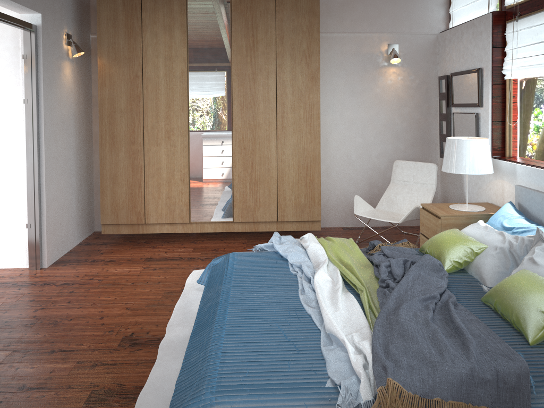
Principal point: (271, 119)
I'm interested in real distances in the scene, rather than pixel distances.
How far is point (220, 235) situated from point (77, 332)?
2.25 meters

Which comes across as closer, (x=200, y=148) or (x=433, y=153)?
(x=200, y=148)

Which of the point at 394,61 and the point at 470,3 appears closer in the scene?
the point at 470,3

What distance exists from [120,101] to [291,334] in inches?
122

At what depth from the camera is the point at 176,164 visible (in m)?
4.61

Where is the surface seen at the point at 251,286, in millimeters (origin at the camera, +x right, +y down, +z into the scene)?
(-122, 997, 2771)

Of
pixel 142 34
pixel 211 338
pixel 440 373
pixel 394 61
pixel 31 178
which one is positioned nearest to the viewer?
pixel 440 373

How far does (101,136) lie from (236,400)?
3366 millimetres

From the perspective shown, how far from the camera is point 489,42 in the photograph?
410 centimetres

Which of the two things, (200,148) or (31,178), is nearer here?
(31,178)

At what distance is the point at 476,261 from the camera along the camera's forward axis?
291cm

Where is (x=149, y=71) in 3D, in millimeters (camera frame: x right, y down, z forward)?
(-1214, -473, 4576)

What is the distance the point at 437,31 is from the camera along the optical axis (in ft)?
17.3

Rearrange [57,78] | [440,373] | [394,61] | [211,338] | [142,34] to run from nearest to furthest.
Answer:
[440,373] < [211,338] < [57,78] < [142,34] < [394,61]

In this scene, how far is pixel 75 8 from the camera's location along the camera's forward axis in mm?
4709

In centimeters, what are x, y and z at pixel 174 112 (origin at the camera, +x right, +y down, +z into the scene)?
(-97, -7, 459)

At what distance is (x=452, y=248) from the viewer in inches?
118

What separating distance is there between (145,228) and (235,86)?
169 cm

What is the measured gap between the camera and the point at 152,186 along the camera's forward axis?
15.1ft

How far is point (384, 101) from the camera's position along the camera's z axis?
526 cm

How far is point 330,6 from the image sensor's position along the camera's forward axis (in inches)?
205

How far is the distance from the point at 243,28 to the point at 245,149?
120 cm

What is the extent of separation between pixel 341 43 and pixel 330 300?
3.34 metres
